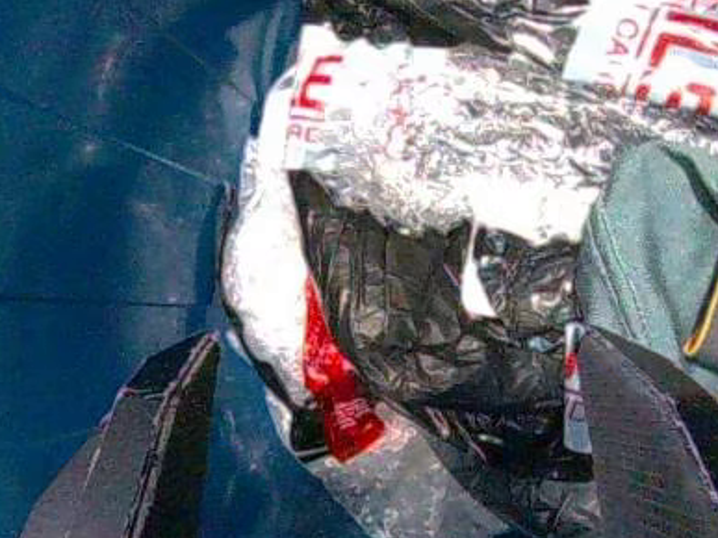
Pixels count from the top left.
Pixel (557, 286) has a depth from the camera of 10in.
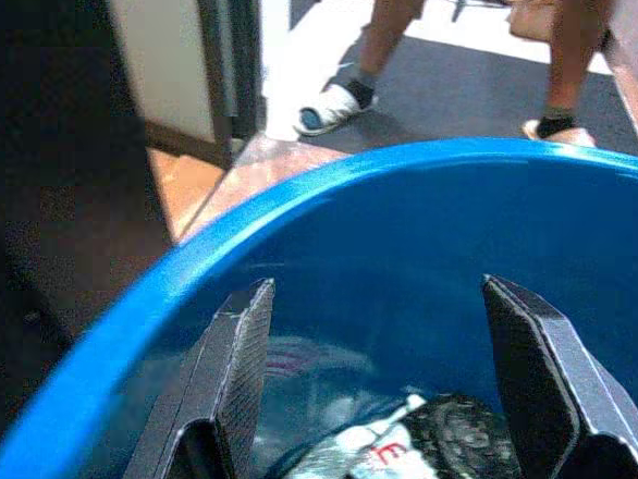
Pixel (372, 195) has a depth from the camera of 6in.
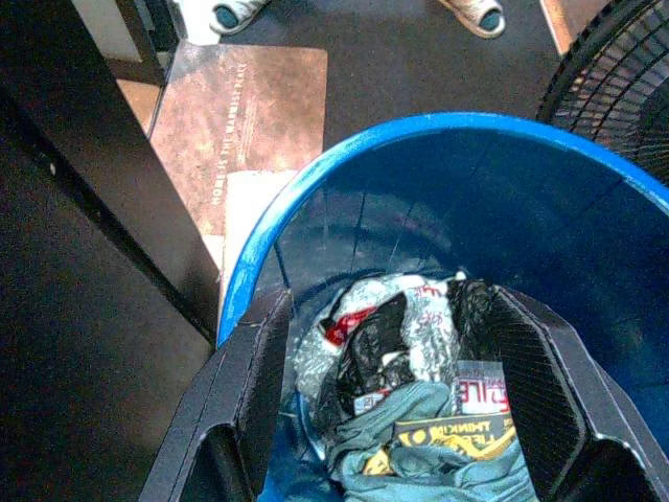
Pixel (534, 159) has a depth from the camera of 12in.
